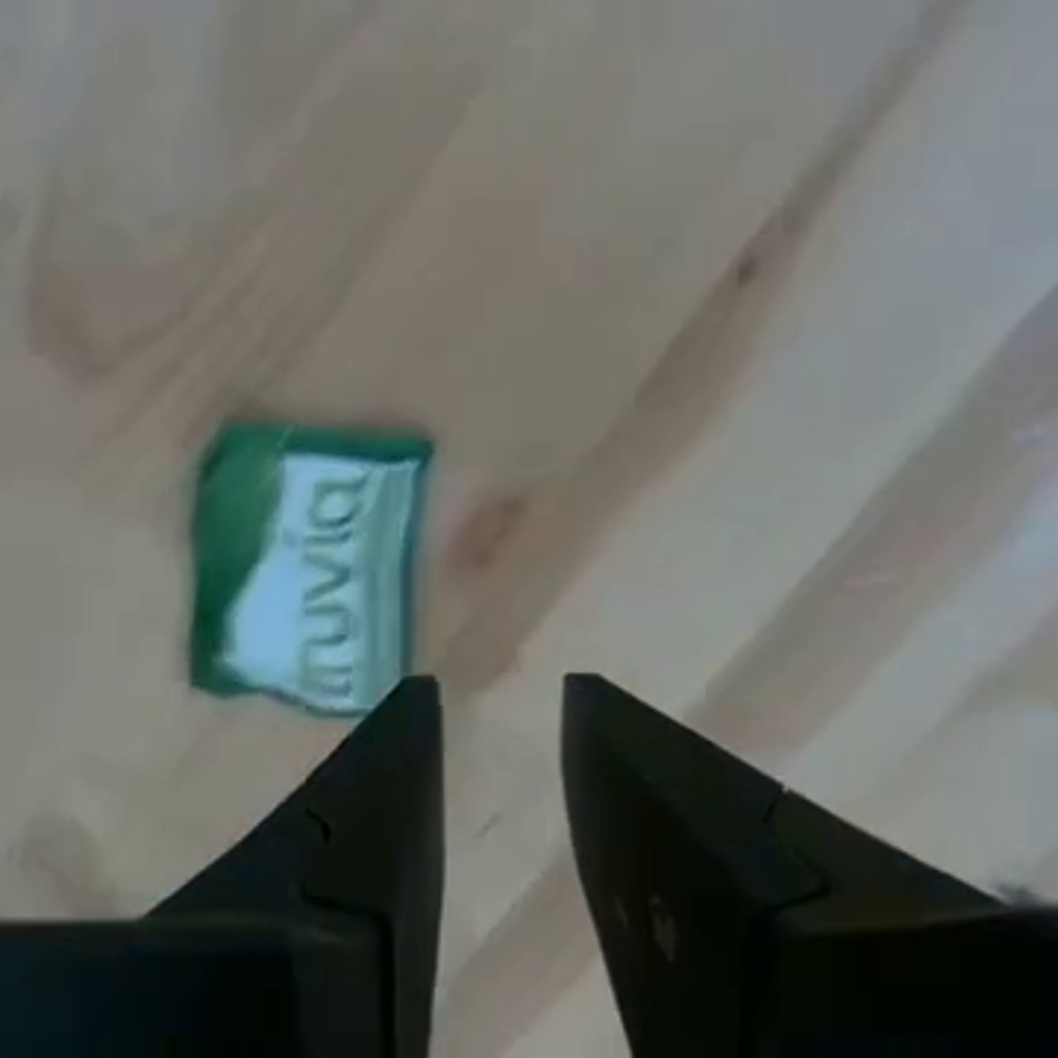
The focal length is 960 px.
The green-and-white Truvia sachet is approximately 3.6 cm in width.
